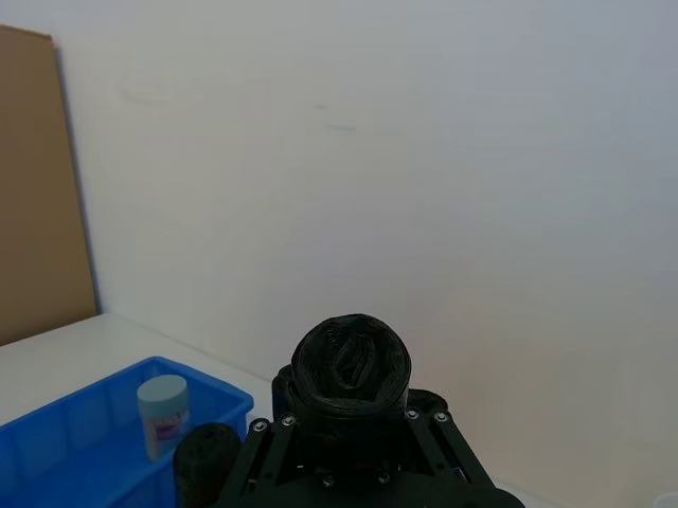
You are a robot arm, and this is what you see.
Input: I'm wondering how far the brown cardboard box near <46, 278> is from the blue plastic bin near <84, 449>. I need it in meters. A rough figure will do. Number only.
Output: 0.42
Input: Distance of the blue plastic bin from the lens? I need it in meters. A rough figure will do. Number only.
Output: 0.46
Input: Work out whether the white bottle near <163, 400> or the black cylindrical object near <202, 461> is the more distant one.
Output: white bottle
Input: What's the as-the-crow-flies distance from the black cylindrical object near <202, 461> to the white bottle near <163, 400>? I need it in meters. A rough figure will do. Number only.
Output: 0.22
